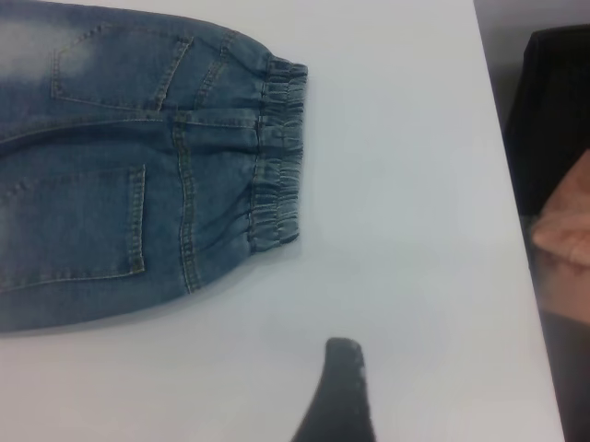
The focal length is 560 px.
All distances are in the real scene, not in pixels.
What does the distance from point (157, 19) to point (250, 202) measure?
0.266 m

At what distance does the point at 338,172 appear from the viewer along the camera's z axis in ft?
1.637

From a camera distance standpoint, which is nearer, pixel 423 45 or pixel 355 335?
pixel 355 335

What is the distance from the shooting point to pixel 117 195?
1.578ft

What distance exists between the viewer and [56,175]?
0.495 metres

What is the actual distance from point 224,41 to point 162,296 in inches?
11.37

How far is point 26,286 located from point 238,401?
0.187 meters

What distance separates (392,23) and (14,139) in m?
0.399

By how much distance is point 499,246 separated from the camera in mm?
459

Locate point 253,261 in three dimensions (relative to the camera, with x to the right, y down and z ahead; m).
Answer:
(-0.029, 0.028, 0.450)

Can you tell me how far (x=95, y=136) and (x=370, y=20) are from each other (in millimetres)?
317

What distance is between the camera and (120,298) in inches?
16.90

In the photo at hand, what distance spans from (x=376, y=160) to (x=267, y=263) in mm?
144

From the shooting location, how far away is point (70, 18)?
24.10 inches

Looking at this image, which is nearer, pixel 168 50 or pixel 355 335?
pixel 355 335

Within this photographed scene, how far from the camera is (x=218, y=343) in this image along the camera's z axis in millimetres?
413

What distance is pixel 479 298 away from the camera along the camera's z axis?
434 mm

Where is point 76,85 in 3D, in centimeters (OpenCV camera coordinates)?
(-20.7, -13.7, 55.0)

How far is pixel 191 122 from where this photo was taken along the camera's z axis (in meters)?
0.512

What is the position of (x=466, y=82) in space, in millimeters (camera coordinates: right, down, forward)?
(176, -143, 563)

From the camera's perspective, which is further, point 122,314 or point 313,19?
point 313,19
